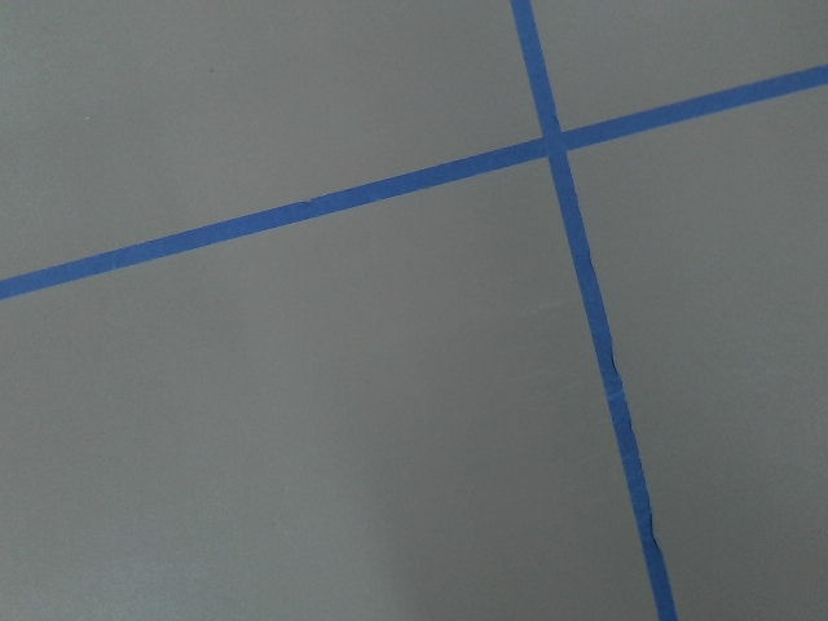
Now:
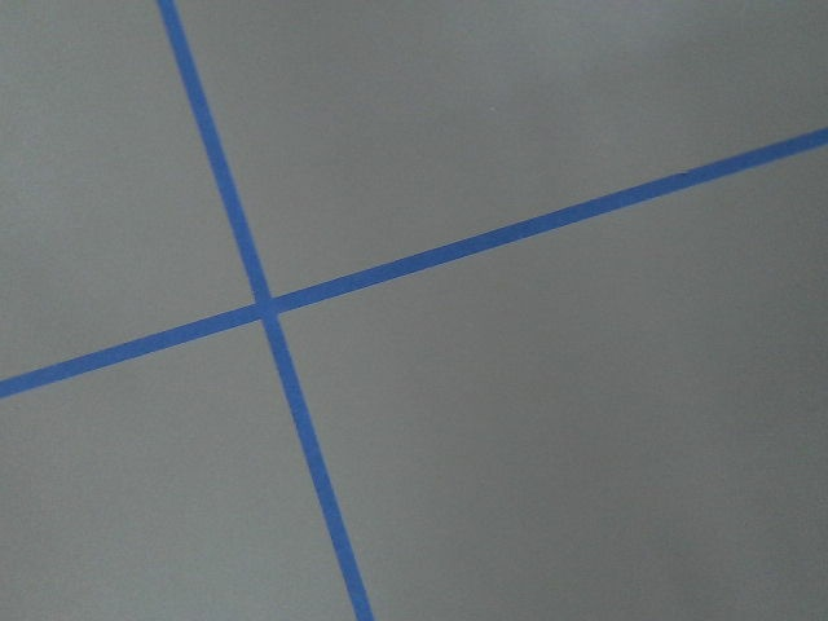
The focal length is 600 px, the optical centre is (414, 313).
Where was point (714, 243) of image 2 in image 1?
[345, 283]
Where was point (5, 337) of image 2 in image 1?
out of view
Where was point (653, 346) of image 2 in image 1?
[270, 395]
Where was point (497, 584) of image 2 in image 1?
out of view
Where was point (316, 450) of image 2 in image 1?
out of view
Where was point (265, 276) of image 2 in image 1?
out of view
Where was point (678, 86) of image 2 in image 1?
[310, 97]
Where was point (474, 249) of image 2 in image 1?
[70, 277]
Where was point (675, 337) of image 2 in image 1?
[296, 386]
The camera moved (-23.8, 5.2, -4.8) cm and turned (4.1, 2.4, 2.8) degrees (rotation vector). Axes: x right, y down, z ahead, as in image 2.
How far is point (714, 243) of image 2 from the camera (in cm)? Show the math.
In image 1: (345, 283)
Lens distortion: small
Without the rotation = (345, 283) rotated by (-4.1, -2.4, -2.8) degrees = (319, 330)
Shift in x = 319 − 714 = -395 px
Pixels from centre = 319 − 414 = -95 px
Depth = (focal length × move right − pixels from centre × move ahead) / shift = (600 × (-23.8) − (-95) × (-4.8)) / (-395) = (-14280 − 456) / (-395) = -14736 / (-395) = 37.3 cm
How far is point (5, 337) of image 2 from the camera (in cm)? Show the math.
In image 1: out of view, so can't triangulate
Estimated depth ≈ 35.8 cm
